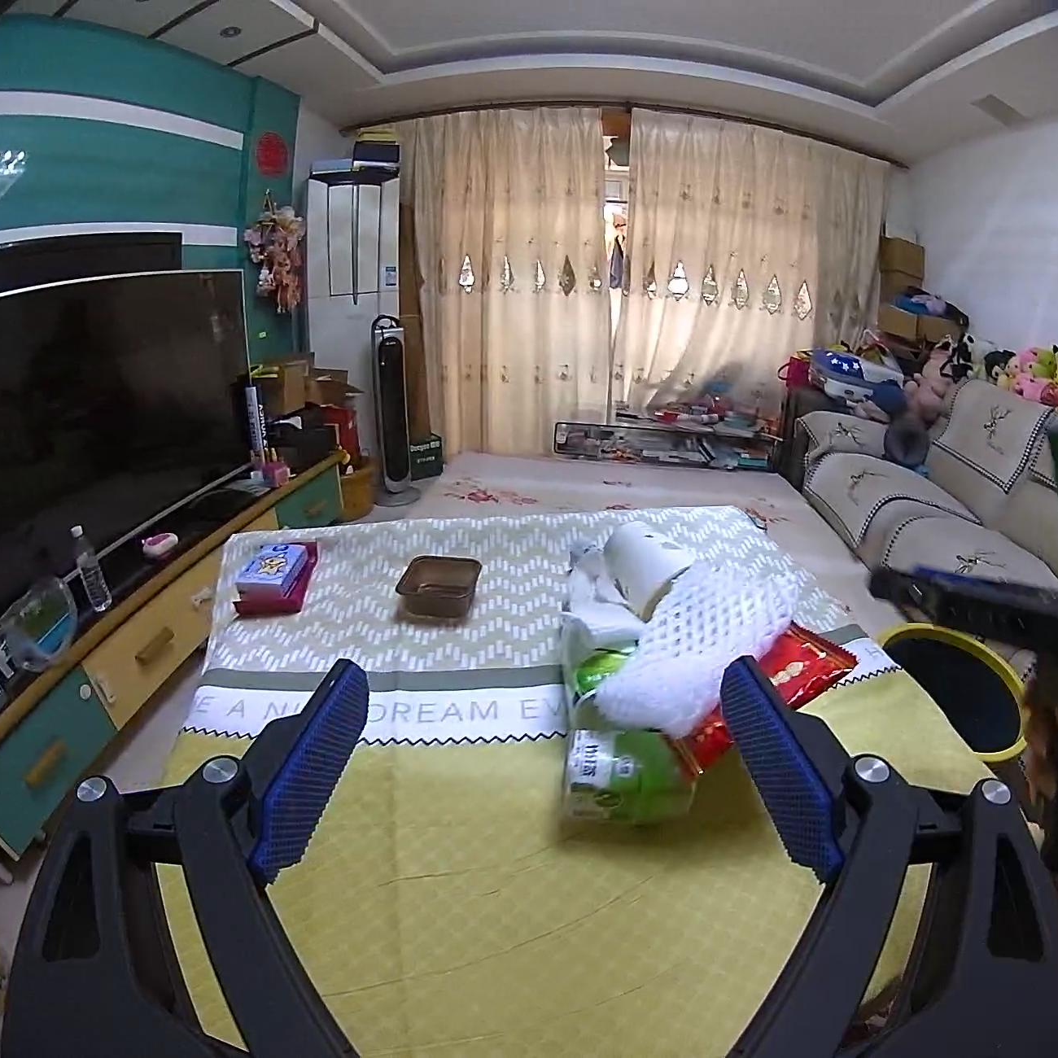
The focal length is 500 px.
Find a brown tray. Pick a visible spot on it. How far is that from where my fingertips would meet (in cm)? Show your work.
Where the fingertips would meet: pixel (538, 667), depth ~ 13.1 cm
Brown tray: pixel (436, 585), depth ~ 44.6 cm
Forward = object depth - fingertip depth = 44.6 - 13.1 = 31.5 cm
Right of the fingertips ~ -9.2 cm
Down from the fingertips ~ 1.0 cm
Total distance = sqrt(forward**2 + right**2 + down**2) = sqrt(31.5**2 + (-9.2)**2 + 1.0**2) = 32.8 cm
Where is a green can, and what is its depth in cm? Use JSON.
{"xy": [622, 776], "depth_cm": 23.8}
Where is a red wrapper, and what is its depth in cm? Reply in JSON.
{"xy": [802, 662], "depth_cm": 23.7}
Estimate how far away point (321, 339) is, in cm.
227.8
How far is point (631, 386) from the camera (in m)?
2.923
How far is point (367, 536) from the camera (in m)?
0.536
